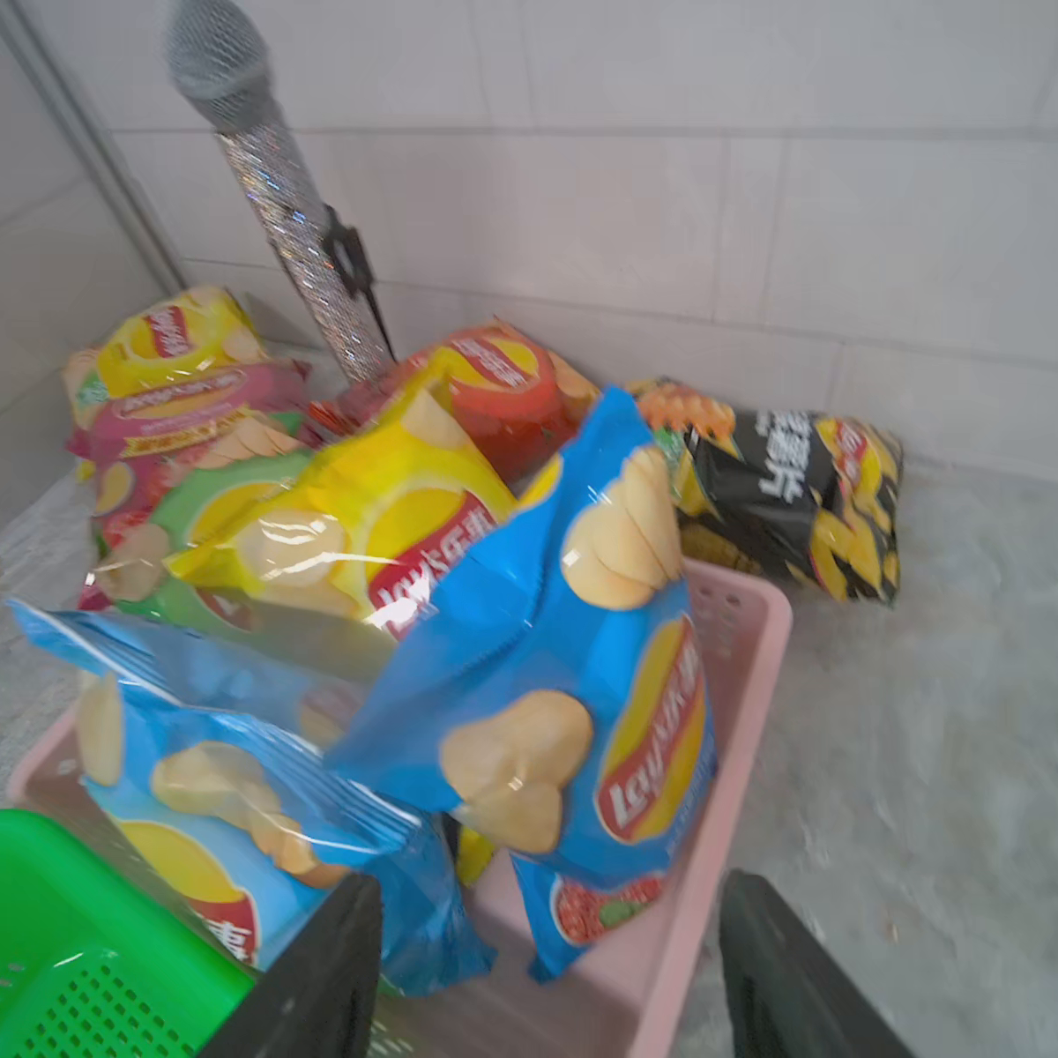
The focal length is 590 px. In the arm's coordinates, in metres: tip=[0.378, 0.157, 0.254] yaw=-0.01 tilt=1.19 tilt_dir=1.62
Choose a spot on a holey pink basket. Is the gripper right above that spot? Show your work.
Holey pink basket: pixel (607, 1011)
Where the gripper would land: (635, 1043)
Error right in the picture: about -0.012 m
Error up in the picture: about 0.011 m
Picture right, in the arm's axes = (cos(yaw), sin(yaw)) = (cos(-0.01), sin(-0.01)) = (1.000, -0.010)
Picture up, in the arm's axes = (-sin(yaw), cos(yaw)) = (0.010, 1.000)
Move = error right * picture right + error up * picture up = -0.012 * (1.000, -0.010) + 0.011 * (0.010, 1.000) = (-0.012, 0.011) m
New position = tip + move = (0.378, 0.157) + (-0.012, 0.011) = (0.366, 0.168) m
Distance to move = sqrt((-0.012)^2 + 0.011^2) = 0.016 m
Lined up (within 0.02 m)? 0.016 < 0.02, so yes
